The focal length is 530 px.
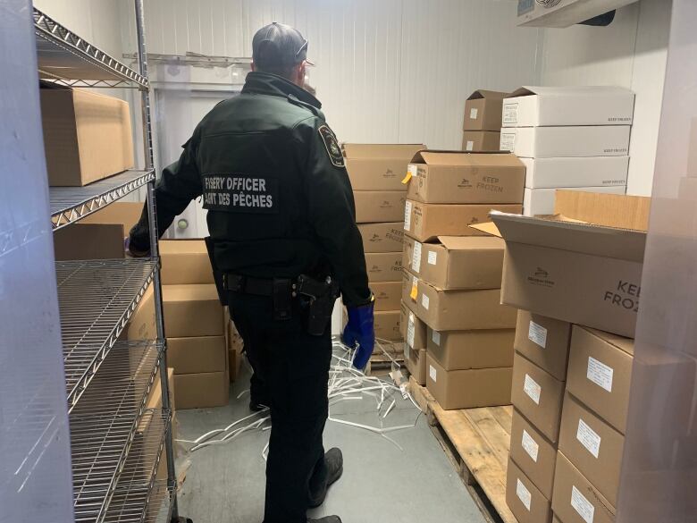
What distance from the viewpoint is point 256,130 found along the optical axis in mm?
1756

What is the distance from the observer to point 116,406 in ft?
5.57

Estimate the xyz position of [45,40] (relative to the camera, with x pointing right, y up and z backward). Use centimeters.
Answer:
(-61, 44, -107)

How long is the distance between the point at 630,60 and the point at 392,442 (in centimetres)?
232

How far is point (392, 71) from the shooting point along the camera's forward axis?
3.88m

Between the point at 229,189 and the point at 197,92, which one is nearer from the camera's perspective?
the point at 229,189

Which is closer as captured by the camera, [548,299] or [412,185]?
[548,299]

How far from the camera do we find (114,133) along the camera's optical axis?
1.65 m

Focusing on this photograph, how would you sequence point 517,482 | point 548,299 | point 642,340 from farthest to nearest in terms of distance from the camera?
1. point 517,482
2. point 548,299
3. point 642,340

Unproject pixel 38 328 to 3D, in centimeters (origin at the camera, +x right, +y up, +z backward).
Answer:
(-40, -9, -69)

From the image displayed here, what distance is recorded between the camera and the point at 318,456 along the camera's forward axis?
212cm

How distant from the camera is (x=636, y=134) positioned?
9.12ft

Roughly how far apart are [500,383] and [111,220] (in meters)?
2.14

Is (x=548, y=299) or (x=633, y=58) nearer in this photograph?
(x=548, y=299)

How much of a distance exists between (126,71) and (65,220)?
0.71m

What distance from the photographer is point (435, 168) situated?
2.80 meters

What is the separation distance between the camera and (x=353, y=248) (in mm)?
1812

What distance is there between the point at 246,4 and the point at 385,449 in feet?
9.76

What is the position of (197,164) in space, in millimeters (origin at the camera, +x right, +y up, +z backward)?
(-571, 364, -2008)

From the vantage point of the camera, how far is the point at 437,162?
2.84 meters

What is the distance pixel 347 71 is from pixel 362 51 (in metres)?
0.18

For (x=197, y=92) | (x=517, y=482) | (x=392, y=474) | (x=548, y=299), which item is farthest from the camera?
(x=197, y=92)

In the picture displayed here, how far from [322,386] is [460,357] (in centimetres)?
106
